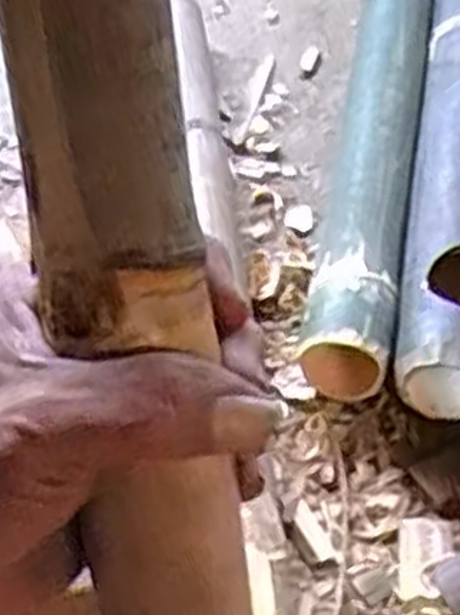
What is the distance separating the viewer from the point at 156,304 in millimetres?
274

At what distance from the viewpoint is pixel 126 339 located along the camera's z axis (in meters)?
0.273

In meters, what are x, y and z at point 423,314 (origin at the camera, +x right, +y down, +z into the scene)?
(0.126, 0.005, 0.666)

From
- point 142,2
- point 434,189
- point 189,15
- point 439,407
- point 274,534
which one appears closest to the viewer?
point 142,2

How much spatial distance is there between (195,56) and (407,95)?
0.657 ft

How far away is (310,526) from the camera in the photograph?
649mm

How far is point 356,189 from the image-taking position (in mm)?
760

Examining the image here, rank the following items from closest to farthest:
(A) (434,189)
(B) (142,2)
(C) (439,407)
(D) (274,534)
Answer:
(B) (142,2), (D) (274,534), (C) (439,407), (A) (434,189)

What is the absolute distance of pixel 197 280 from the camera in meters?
0.284

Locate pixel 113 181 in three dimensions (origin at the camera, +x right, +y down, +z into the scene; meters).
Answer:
(-0.031, -0.033, 0.264)

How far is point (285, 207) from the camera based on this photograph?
840mm

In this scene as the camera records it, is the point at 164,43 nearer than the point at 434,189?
Yes

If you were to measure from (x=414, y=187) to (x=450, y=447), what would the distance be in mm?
204

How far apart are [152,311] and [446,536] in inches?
16.91

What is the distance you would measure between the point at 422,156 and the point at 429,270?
12.3 cm

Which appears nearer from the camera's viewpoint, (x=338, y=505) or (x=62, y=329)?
(x=62, y=329)

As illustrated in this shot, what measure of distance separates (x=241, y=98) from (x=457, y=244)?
0.962 ft

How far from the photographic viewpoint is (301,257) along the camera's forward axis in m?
0.795

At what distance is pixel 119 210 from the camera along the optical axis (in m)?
0.265

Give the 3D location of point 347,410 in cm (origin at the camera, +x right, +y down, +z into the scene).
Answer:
(8.2, 7.2, 71.1)

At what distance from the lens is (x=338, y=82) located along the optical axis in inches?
38.25

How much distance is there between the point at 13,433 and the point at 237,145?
2.117 ft
